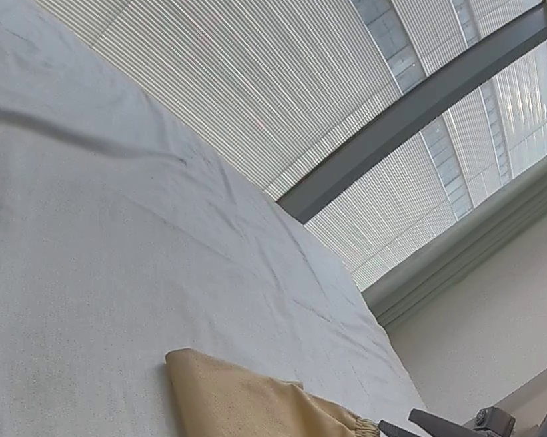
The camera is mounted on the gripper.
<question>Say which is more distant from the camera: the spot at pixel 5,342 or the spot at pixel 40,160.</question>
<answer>the spot at pixel 40,160</answer>
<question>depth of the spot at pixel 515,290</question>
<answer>173.2 cm</answer>
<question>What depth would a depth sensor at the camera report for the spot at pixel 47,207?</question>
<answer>32.7 cm</answer>
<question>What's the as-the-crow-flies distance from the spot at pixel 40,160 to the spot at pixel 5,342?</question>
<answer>24.1 cm</answer>
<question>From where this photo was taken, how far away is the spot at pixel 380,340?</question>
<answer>113.2 cm</answer>
